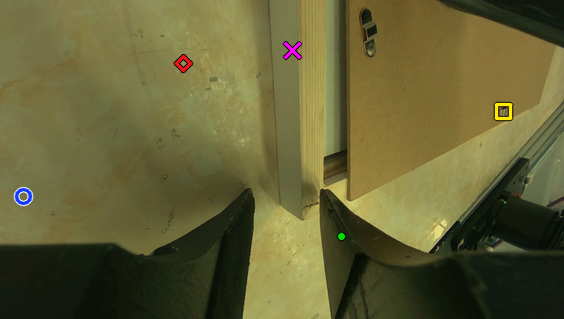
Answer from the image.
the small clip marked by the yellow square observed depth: 26.6 cm
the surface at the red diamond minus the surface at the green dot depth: 2.3 cm
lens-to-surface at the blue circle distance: 9.7 cm
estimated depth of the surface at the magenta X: 12.2 cm
